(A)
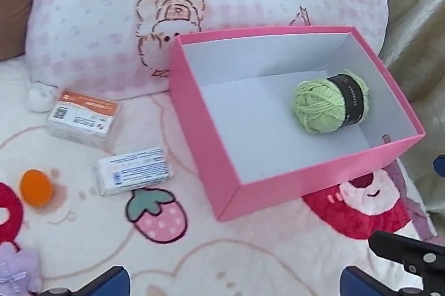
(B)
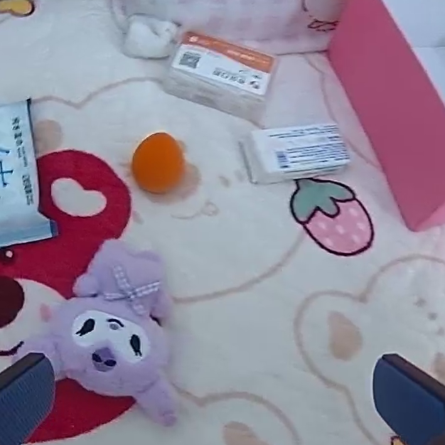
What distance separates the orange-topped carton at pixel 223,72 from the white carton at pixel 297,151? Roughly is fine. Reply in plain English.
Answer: The vector from the orange-topped carton at pixel 223,72 to the white carton at pixel 297,151 has a length of 90 mm.
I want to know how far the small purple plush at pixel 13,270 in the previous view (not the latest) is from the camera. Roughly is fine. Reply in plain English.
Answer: The range from the camera to the small purple plush at pixel 13,270 in the previous view (not the latest) is 295 mm.
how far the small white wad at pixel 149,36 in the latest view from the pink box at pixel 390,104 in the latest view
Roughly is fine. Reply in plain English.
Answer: Measured in 3D, the distance from the small white wad at pixel 149,36 in the latest view to the pink box at pixel 390,104 in the latest view is 214 mm.
